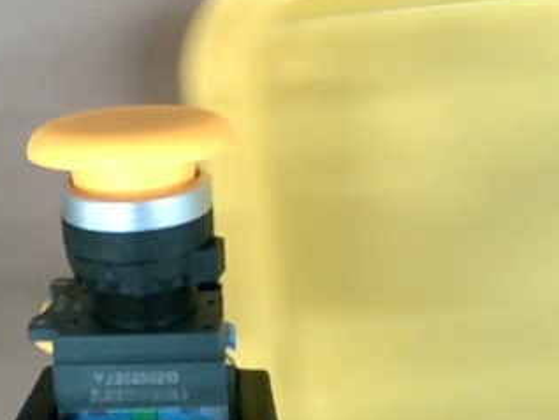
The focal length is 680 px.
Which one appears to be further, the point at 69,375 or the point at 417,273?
the point at 417,273

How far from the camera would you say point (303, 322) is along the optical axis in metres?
0.269

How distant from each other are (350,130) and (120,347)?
0.462 ft

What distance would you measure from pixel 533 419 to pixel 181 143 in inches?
9.42

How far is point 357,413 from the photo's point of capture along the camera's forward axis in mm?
288

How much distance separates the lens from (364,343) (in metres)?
0.276

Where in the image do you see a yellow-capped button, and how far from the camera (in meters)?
(134, 297), 0.126 meters

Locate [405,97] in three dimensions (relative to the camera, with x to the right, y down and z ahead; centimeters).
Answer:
(4.4, -4.0, 24.3)

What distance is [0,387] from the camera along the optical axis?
260 millimetres

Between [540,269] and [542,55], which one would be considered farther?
[540,269]

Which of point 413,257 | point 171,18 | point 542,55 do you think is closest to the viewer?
point 171,18

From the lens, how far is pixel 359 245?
26.1cm

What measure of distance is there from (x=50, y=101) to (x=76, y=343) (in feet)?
0.404

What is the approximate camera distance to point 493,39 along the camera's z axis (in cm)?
24.1

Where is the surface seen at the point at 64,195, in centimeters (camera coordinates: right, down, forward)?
(-4.1, -0.3, 12.5)

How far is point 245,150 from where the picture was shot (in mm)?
218

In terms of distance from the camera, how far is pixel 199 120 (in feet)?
0.433

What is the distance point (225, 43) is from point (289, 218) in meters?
0.078
